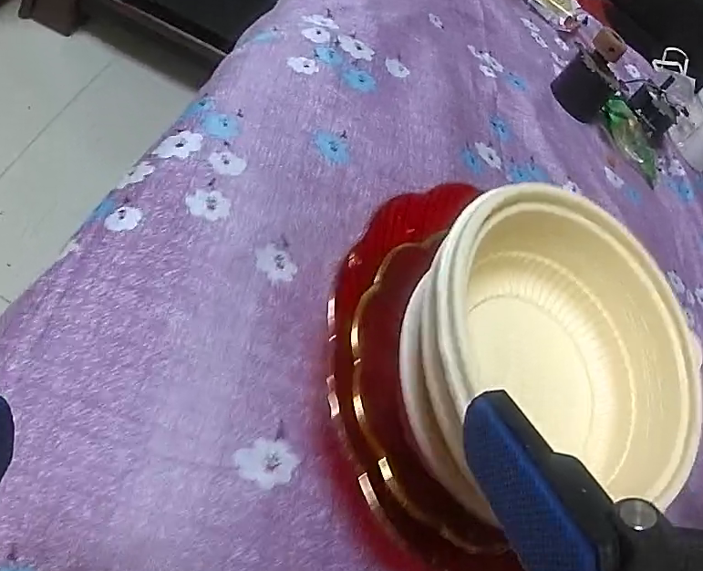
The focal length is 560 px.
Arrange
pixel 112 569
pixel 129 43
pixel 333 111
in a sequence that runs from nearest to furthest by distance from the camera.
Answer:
1. pixel 112 569
2. pixel 333 111
3. pixel 129 43

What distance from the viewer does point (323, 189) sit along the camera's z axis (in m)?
0.292

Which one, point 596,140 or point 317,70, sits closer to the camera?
point 317,70

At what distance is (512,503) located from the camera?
95 millimetres

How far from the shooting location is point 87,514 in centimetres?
16.5

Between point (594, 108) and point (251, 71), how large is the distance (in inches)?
14.50

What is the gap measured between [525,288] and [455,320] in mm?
89

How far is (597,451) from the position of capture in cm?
23.0

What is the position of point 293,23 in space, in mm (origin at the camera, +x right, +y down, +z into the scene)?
(-36, -182, 359)

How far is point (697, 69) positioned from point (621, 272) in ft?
5.524

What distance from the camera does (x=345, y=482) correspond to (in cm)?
22.0

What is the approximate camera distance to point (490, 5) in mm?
569

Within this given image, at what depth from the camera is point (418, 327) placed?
0.195m

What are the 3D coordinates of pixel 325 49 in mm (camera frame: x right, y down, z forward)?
(-13, -156, 349)

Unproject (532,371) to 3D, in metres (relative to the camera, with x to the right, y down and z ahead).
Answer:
(0.082, 0.039, 0.240)

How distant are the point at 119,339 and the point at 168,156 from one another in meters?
0.101

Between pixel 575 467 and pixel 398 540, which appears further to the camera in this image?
pixel 398 540

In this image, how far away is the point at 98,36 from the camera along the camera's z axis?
124.7 cm

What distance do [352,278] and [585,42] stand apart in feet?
2.040

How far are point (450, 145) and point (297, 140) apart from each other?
115 millimetres

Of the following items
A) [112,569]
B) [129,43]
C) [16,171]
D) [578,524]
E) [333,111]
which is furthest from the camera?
[129,43]

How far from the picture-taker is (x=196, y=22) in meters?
1.097

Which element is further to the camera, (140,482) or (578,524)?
(140,482)
